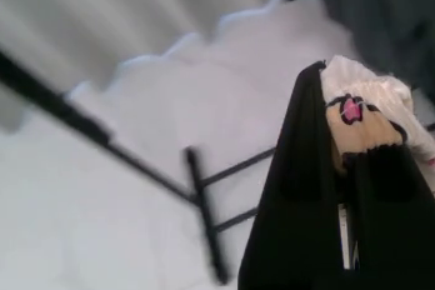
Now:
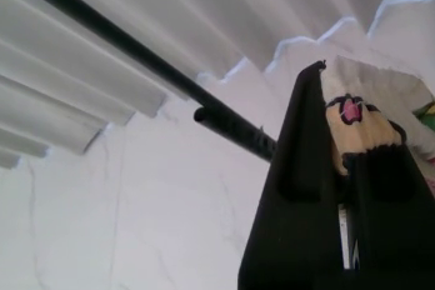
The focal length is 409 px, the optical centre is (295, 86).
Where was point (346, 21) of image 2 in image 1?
[190, 37]
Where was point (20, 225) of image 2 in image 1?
out of view
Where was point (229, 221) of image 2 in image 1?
[64, 259]
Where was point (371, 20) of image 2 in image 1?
[214, 35]
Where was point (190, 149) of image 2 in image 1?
[17, 187]
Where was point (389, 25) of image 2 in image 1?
[231, 37]
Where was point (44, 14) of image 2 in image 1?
out of view
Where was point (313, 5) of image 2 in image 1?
[152, 19]
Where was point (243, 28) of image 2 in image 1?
[76, 43]
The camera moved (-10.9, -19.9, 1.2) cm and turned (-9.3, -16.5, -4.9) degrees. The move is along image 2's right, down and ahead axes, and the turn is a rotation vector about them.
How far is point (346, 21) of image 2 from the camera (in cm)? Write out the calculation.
Match in image 1: (190, 37)
Lens distortion: small
With the camera's turn undone = (190, 37) rotated by (9.3, 16.5, 4.9) degrees = (316, -34)
Disparity in y = -34 − 21 = -55 px
Pixels from centre = -34 − 86 = -120 px
Depth = (focal length × move down − pixels from centre × move ahead) ÷ disparity = (409 × (-19.9) − (-120) × 1.2) ÷ (-55) = (-8139.1 − (-144)) ÷ (-55) = -7995.1 ÷ (-55) = 145.4 cm
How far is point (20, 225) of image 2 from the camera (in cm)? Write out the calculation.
Match in image 1: out of view, so can't triangulate
Estimated depth ≈ 171.9 cm
